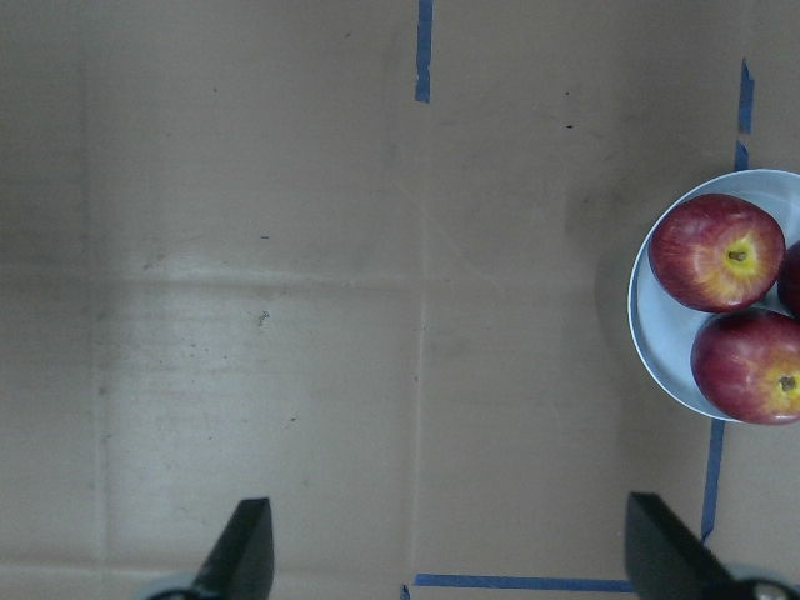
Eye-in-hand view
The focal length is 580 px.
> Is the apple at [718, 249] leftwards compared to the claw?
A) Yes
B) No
B) No
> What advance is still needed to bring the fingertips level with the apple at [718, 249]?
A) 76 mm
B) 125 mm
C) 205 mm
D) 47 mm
C) 205 mm
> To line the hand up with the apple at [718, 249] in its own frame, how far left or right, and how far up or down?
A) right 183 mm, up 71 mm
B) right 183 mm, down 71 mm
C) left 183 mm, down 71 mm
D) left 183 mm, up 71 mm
A) right 183 mm, up 71 mm
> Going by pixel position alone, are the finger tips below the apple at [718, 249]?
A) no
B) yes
B) yes
